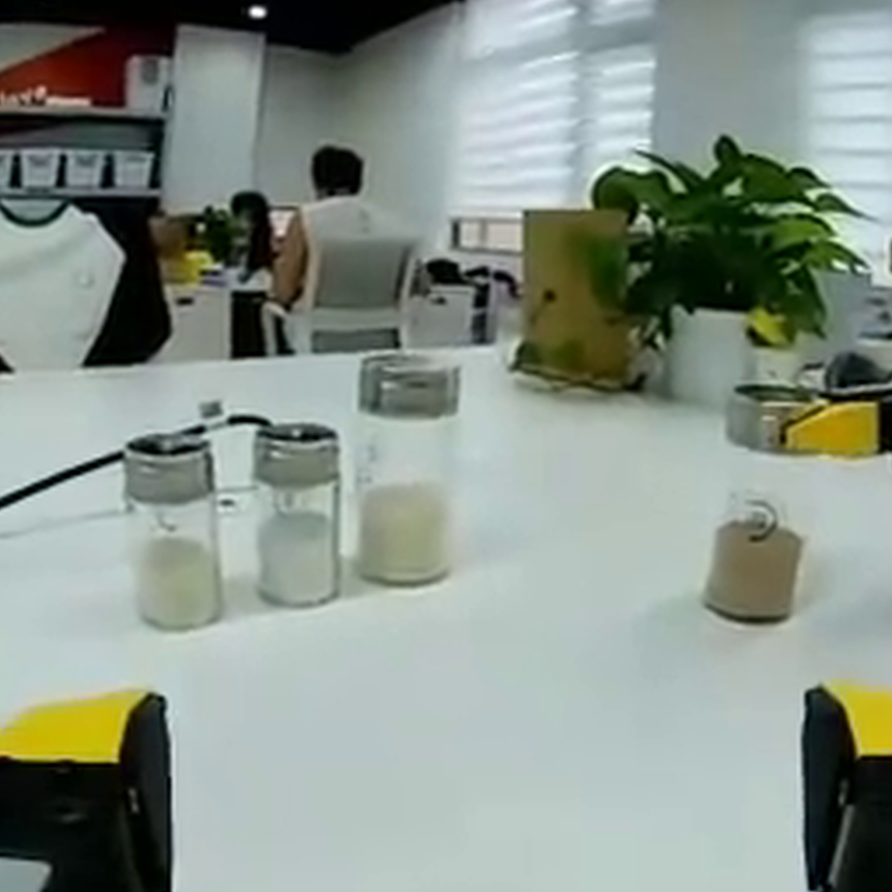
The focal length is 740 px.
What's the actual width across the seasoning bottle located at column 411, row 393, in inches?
It measures about 2.0 inches.
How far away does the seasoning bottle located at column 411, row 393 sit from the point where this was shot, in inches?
Approximately 15.0 inches.
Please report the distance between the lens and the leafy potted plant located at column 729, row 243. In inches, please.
About 34.5 inches.
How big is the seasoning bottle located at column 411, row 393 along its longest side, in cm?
About 12.6 centimetres, I think.
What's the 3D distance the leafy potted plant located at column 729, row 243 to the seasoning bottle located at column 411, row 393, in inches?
Estimated: 24.6 inches.
